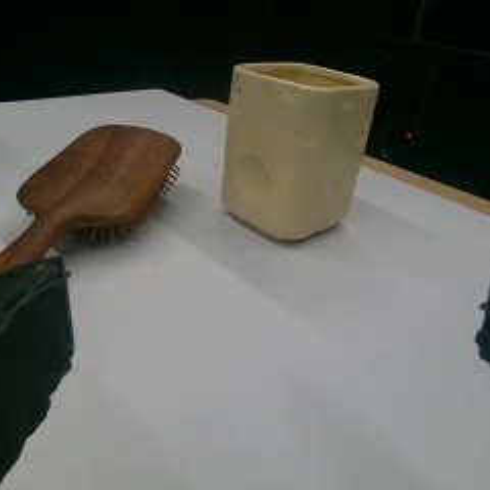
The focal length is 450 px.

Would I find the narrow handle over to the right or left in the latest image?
left

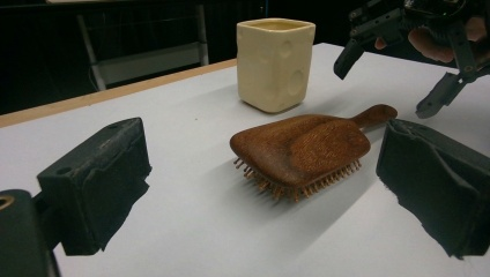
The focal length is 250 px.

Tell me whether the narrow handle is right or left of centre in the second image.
right

